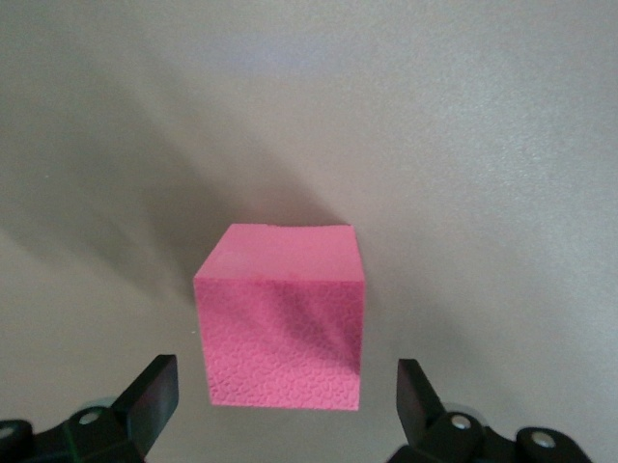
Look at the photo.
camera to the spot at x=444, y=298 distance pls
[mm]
194 mm.
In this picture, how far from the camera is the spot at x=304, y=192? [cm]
17.5 cm or so.
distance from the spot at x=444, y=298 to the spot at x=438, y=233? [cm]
It's about 3.7 cm.
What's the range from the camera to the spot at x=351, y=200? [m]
About 0.175 m from the camera.
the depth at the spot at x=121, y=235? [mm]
187 mm or so.
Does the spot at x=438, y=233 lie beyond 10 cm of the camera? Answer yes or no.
Yes
